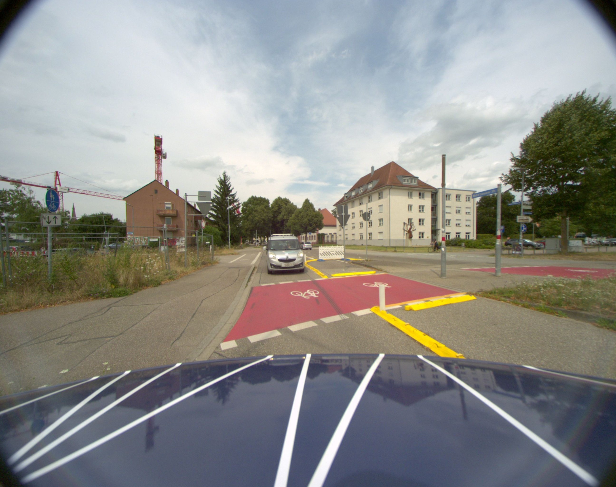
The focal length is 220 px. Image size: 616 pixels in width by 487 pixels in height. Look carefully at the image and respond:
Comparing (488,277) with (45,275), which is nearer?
(45,275)

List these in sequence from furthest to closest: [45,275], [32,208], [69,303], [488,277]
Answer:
[32,208] > [488,277] > [45,275] > [69,303]

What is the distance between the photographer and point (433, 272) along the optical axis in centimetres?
1013

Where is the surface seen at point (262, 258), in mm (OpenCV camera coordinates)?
(-4659, 1215, 21556)

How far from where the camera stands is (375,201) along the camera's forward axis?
1790 inches

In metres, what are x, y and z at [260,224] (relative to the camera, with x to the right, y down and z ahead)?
(-14.66, -6.25, 64.56)

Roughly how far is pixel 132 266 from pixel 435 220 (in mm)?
51015

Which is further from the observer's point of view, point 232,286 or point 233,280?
point 233,280

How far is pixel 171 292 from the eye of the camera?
6775 millimetres

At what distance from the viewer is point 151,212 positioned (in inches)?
1567

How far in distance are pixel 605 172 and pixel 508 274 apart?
14103 millimetres

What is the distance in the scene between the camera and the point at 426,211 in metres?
44.1

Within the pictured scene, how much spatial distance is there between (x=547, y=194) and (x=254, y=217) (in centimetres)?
6053

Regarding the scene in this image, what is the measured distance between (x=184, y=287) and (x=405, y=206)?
4306 centimetres

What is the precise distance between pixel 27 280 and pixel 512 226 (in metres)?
92.4

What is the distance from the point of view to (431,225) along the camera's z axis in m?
44.6

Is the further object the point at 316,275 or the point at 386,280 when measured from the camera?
the point at 316,275

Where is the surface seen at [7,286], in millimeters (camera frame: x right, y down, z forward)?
(-7015, 949, 5035)

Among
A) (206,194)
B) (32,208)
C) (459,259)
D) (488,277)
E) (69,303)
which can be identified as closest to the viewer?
(69,303)

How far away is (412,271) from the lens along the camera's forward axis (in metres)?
10.2

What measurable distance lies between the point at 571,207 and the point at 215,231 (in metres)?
50.8

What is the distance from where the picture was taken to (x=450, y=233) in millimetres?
46602

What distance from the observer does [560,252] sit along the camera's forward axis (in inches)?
680
